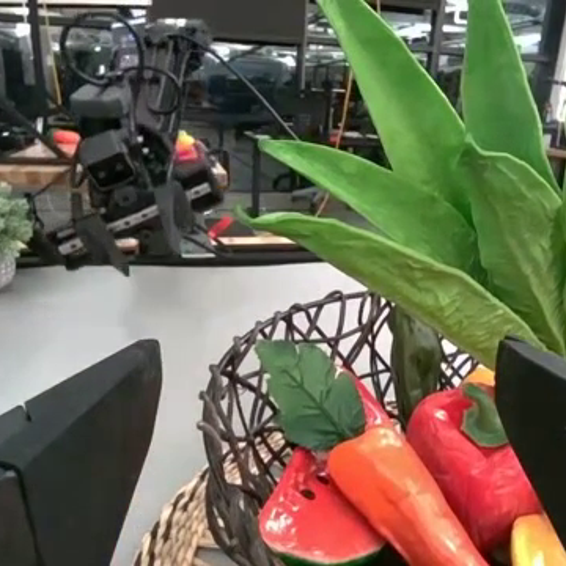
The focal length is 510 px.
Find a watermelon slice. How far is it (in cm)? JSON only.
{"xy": [315, 529], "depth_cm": 22.7}
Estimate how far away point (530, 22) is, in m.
4.53
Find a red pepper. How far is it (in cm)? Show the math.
Position in the image: (458, 441)
Endpoints: (436, 393), (515, 517)
Size in the image = √((515 − 436)² + (517 − 393)²) = 147 px
Actual size ≈ 6.9 cm
Distance = focal length × actual size ÷ size in the image = 510 × 6.9 ÷ 147 = 23.9 cm
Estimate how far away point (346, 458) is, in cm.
24.1
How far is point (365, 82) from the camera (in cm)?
18.0
